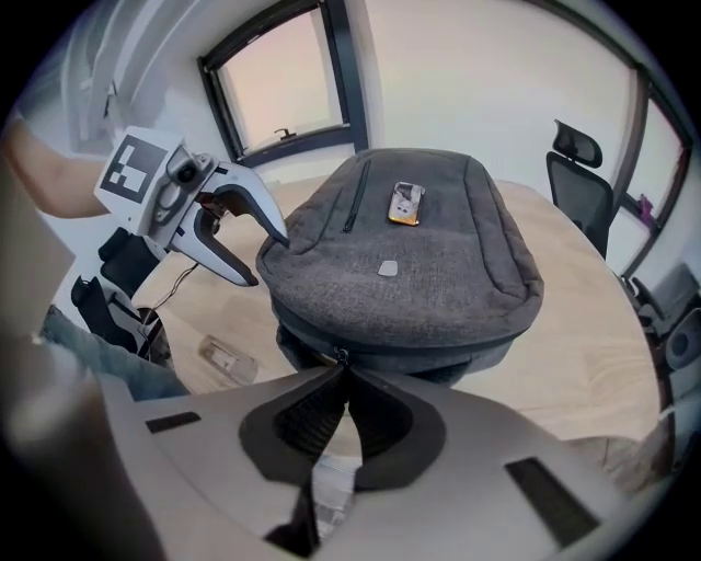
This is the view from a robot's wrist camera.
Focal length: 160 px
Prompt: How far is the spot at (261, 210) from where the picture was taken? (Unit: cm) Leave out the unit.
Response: 14.1

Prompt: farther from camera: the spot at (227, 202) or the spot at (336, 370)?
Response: spot at (227, 202)

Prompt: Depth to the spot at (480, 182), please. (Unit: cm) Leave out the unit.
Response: 21.8

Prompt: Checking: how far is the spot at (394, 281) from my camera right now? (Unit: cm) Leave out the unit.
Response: 15.0

